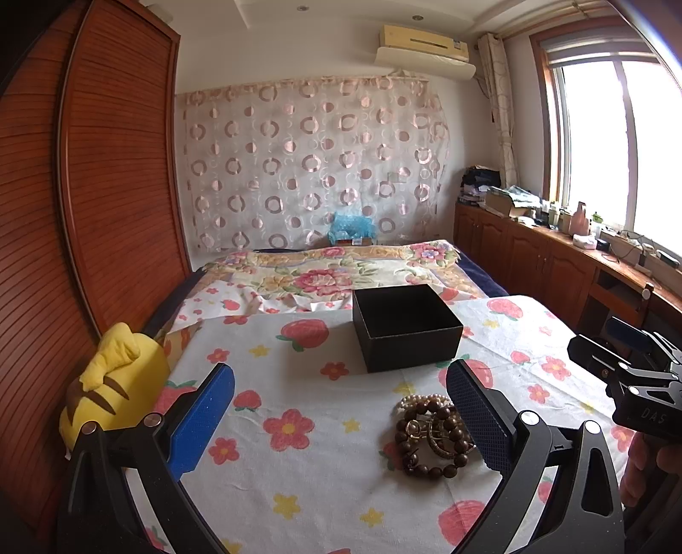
- does the camera sit more than 200 centimeters from the spot at (280, 283)
A: Yes
B: No
- B
- Find the depth of the spot at (129, 313).
A: 72.2 centimeters
B: 121.2 centimeters
- A
- Depth difference? the spot at (301, 336) vs. the spot at (437, 334).
A: 3.3 centimeters
B: 5.5 centimeters
C: 9.1 centimeters
- C
- From where this photo was taken, how far away is the spot at (384, 391)?
A: 14.9 centimeters
B: 29.5 centimeters
- B
- Q: distance between the spot at (129, 313) and the spot at (293, 81)?
A: 301.6 centimeters
B: 199.6 centimeters
C: 132.1 centimeters
D: 455.7 centimeters
- B
- Would the spot at (323, 147) be more than 80 centimeters from the camera in this shot?
A: Yes
B: No
- A
- dist the spot at (437, 334) to the spot at (384, 391)?
A: 9.6 centimeters
B: 17.5 centimeters
C: 2.9 centimeters
D: 5.2 centimeters
- A
- How far off is the spot at (293, 81) from whoever took this picture?
A: 743.1 centimeters
B: 343.8 centimeters
C: 159.1 centimeters
- C
